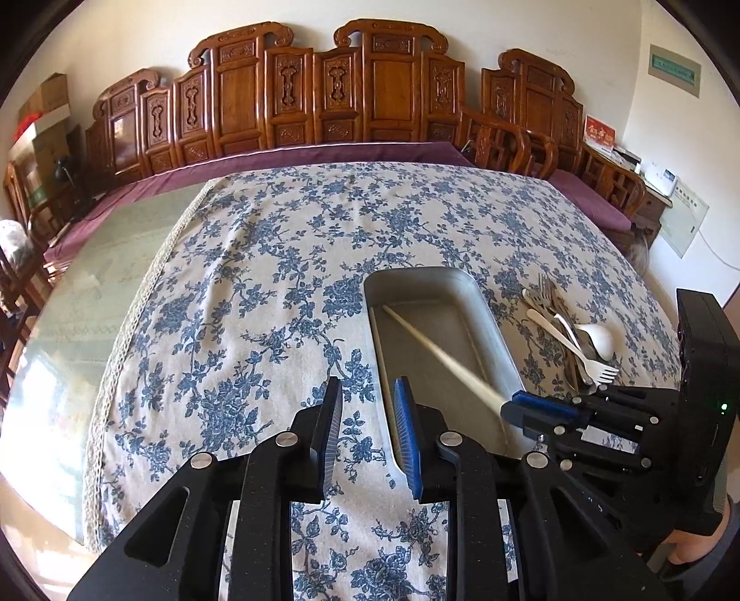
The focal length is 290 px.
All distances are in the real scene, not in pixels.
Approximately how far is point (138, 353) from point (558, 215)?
852 mm

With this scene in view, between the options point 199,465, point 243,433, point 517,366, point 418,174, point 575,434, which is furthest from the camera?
point 418,174

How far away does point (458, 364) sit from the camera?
0.922ft

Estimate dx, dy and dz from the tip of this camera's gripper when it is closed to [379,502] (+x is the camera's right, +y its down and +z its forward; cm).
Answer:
(0.8, 11.9, 6.6)

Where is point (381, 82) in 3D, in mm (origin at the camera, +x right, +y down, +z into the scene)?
(55, -1040, 960)

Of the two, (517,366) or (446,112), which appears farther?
(446,112)

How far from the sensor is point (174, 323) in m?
0.304

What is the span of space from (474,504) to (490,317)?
0.753 ft

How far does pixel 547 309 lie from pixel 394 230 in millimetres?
261

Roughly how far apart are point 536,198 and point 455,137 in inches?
30.73

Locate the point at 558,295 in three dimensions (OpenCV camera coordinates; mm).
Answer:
(287, -30, 363)

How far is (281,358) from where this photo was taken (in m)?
0.283

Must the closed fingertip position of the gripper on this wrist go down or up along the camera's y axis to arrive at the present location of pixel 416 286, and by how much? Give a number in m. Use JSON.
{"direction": "up", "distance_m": 0.067}

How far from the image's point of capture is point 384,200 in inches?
19.85

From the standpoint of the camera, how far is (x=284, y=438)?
8.2 cm

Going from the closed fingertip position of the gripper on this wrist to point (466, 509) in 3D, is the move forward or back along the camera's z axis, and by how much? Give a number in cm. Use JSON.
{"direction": "back", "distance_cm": 7.7}

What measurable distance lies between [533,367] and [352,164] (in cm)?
59.5

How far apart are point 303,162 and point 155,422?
3.274ft

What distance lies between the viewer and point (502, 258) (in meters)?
0.408

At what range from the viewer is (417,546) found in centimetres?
17.0

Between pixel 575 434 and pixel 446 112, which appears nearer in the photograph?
pixel 575 434

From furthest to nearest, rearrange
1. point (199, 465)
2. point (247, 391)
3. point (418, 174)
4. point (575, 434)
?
point (418, 174) → point (247, 391) → point (575, 434) → point (199, 465)

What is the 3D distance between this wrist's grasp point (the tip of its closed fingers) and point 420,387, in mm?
149

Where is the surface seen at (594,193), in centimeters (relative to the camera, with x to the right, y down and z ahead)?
(113.6, -61.6, 100.4)

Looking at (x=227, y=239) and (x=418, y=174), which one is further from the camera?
(x=418, y=174)

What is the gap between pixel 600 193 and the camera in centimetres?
104.5

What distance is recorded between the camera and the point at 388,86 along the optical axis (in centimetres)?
97.2
